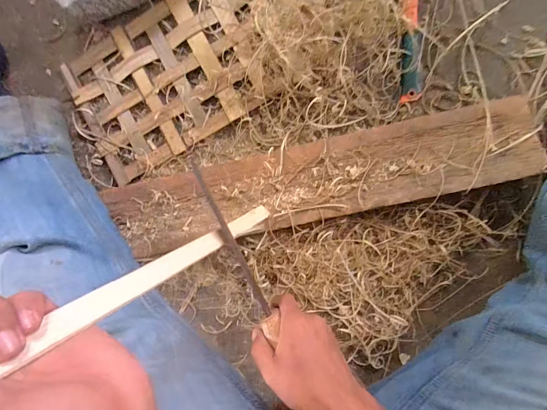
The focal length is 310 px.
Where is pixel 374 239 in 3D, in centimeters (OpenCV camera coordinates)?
(15.2, 5.2, 46.5)

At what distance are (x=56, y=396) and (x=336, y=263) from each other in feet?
1.218

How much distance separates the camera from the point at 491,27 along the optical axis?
451 mm

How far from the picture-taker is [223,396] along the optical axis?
1.074 feet

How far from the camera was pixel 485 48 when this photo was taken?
0.455 meters

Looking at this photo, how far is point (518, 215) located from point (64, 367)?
1.795 feet

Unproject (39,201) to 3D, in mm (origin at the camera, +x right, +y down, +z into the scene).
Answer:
(-299, -4, 404)

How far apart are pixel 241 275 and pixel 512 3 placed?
0.568 meters

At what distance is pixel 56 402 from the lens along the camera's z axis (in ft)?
0.476

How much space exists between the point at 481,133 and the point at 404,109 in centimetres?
11.0

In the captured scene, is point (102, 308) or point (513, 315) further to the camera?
point (513, 315)

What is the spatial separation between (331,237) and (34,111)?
472 mm

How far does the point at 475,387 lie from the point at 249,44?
522 millimetres

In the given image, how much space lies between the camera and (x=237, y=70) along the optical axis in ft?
1.575

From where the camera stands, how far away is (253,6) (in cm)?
47.4

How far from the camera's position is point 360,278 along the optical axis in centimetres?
46.4

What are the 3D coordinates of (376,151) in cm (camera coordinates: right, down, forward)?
(14.3, -7.5, 42.8)

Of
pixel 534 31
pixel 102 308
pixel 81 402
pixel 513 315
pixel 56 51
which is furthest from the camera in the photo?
pixel 56 51

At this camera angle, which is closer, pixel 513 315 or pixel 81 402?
pixel 81 402

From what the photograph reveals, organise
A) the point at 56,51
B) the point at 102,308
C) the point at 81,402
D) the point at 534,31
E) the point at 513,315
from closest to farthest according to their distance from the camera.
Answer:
the point at 81,402 → the point at 102,308 → the point at 513,315 → the point at 534,31 → the point at 56,51

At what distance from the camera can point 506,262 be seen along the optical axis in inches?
17.95

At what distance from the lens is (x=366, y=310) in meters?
0.479

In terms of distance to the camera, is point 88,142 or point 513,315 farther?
point 88,142
